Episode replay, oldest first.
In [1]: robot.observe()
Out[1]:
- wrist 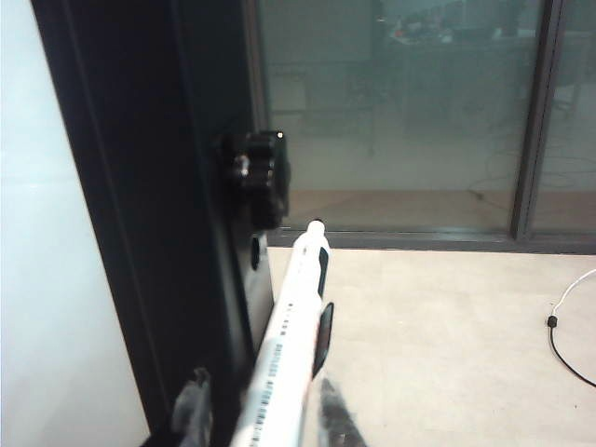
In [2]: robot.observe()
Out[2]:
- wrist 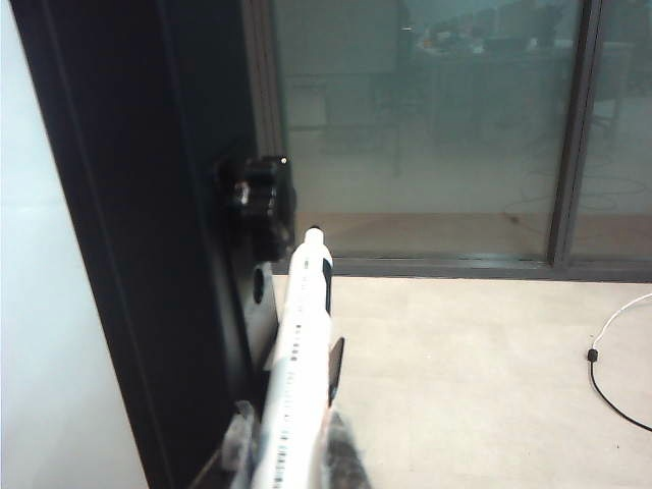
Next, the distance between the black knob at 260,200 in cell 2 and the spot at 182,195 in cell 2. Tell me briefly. roughly 0.015 metres
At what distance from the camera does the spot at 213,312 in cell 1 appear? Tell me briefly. The spot at 213,312 in cell 1 sits about 0.096 metres away.
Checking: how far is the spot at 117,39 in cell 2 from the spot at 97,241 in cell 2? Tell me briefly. 0.039 metres
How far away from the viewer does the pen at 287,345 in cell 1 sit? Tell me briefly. Around 0.105 metres.
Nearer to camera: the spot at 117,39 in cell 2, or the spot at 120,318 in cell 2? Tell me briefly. The nearer one is the spot at 117,39 in cell 2.
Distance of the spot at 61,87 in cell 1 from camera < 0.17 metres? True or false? True.
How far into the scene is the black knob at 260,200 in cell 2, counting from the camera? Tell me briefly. Estimated at 0.092 metres.
